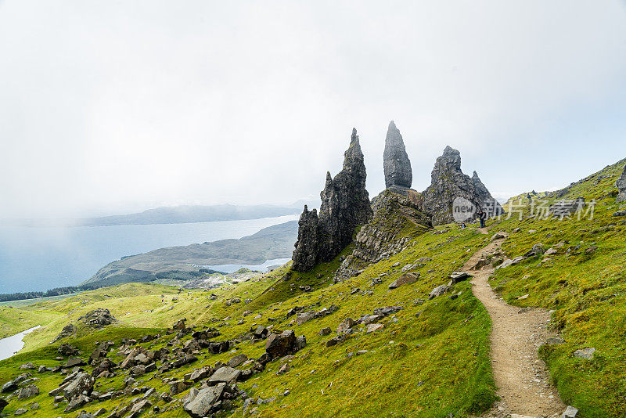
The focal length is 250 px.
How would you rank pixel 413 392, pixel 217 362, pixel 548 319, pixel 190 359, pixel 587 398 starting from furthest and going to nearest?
1. pixel 190 359
2. pixel 217 362
3. pixel 548 319
4. pixel 413 392
5. pixel 587 398

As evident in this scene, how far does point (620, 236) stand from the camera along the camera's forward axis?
34.4 metres

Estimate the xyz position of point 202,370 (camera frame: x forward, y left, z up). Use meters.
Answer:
(42.72, 18.97, -27.68)

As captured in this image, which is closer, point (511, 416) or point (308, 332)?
point (511, 416)

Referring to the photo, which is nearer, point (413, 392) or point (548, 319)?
point (413, 392)

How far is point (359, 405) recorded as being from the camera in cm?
2117

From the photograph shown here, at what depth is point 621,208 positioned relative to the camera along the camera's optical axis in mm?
49625

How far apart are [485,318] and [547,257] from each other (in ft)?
68.8

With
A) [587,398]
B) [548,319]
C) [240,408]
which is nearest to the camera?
[587,398]

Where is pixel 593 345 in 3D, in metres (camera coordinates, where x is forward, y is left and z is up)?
(16.62, -18.70, -9.10)

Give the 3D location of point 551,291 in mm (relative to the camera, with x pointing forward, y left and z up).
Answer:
(26969, -25770, -8928)

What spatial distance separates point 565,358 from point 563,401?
3866 millimetres

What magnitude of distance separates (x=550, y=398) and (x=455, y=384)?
5460 millimetres

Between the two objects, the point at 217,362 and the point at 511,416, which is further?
the point at 217,362

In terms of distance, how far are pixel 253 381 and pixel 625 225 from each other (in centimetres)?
5947

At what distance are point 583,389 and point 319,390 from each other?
21923 millimetres

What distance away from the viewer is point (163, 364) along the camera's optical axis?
6219cm

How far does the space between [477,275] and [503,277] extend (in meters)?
5.68

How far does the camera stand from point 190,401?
3288cm

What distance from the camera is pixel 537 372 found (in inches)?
688

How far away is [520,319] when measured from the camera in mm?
25281

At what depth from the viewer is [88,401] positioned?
164 ft

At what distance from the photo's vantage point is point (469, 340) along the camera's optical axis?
23.6 m
